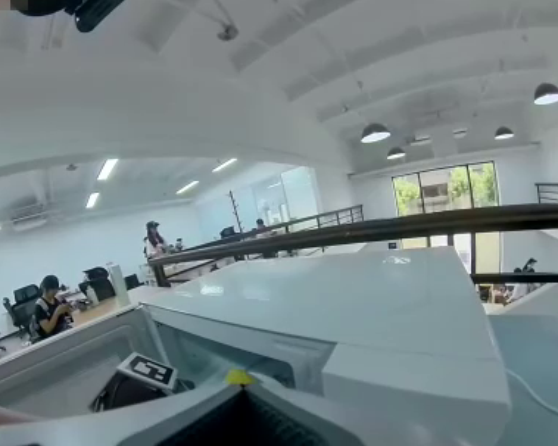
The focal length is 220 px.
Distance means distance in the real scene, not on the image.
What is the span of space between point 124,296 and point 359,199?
5888mm

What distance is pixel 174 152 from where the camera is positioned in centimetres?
255.1

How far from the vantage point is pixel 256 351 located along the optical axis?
0.578ft

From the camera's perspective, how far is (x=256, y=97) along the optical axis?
4118mm

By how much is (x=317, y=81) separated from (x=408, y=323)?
5202 mm

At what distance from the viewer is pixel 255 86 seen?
13.516ft

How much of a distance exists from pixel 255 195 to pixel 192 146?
8.479ft

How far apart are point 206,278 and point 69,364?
28.1 centimetres

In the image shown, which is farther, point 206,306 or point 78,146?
point 78,146

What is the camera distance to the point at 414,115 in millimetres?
5286

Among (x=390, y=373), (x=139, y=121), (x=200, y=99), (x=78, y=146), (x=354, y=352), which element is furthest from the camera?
(x=200, y=99)

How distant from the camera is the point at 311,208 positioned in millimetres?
5201

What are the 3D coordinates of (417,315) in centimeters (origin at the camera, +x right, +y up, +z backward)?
(10.2, -6.1, -14.1)

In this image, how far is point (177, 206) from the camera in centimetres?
538.9

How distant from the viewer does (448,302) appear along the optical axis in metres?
0.149

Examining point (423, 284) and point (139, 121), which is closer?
point (423, 284)

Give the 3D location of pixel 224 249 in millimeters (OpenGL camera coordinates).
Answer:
(-323, -152, -1289)

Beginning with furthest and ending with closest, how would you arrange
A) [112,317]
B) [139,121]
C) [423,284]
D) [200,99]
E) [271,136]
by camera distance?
[271,136]
[200,99]
[139,121]
[112,317]
[423,284]

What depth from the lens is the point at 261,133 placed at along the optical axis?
156.34 inches

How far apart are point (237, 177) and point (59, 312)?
4535 millimetres

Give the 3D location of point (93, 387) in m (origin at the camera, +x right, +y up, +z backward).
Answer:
(-0.286, -0.243, -0.207)

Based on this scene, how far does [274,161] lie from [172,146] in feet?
7.284

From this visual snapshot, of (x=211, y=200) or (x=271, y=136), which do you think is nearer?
(x=271, y=136)
